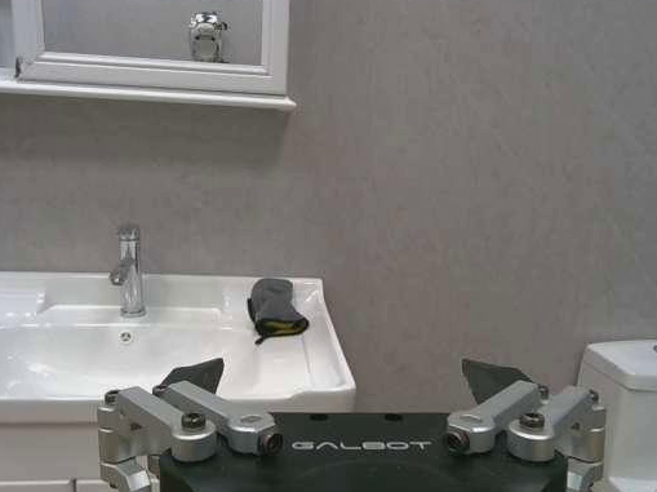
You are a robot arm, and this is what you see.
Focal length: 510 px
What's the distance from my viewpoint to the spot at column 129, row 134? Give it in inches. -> 38.9 in
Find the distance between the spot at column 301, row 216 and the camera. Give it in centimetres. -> 106.5 cm
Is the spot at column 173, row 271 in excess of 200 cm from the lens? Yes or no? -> no
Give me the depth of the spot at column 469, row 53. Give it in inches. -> 40.4 in
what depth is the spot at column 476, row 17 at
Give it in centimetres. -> 101.4 cm
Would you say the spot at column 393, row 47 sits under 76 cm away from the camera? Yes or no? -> no
